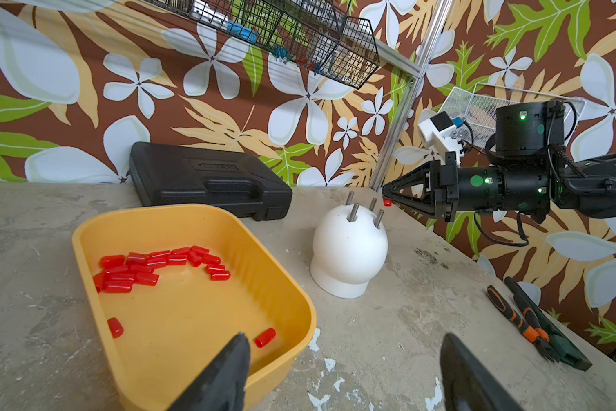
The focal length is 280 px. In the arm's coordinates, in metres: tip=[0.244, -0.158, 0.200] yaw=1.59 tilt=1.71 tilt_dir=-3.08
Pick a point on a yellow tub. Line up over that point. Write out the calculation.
Yellow tub: at (180, 318)
Going straight down, the gripper lands: below the image
Offset right in the image: about -0.124 m
Offset up in the image: about 0.164 m
Image right, in the arm's axes = (cos(yaw), sin(yaw)) = (cos(1.59), sin(1.59)) = (-0.019, 1.000)
Image up, in the arm's axes = (-sin(yaw), cos(yaw)) = (-1.000, -0.019)
Move = offset right * image right + offset up * image up = -0.124 * (-0.019, 1.000) + 0.164 * (-1.000, -0.019) = (-0.162, -0.127) m
Target = tip + move = (0.244, -0.158) + (-0.162, -0.127) = (0.082, -0.285) m
Distance to move = sqrt((-0.162)^2 + (-0.127)^2) = 0.206 m
Lined up already (within 0.02 m)? 0.206 >= 0.02, so no
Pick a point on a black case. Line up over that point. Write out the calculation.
Black case: at (226, 180)
Going straight down, the gripper lands: below the image
Offset right in the image: about -0.180 m
Offset up in the image: about 0.385 m
Image right, in the arm's axes = (cos(yaw), sin(yaw)) = (cos(1.59), sin(1.59)) = (-0.019, 1.000)
Image up, in the arm's axes = (-sin(yaw), cos(yaw)) = (-1.000, -0.019)
Move = offset right * image right + offset up * image up = -0.180 * (-0.019, 1.000) + 0.385 * (-1.000, -0.019) = (-0.382, -0.187) m
Target = tip + move = (0.244, -0.158) + (-0.382, -0.187) = (-0.138, -0.345) m
Distance to move = sqrt((-0.382)^2 + (-0.187)^2) = 0.425 m
Lined up already (within 0.02 m)? 0.425 >= 0.02, so no
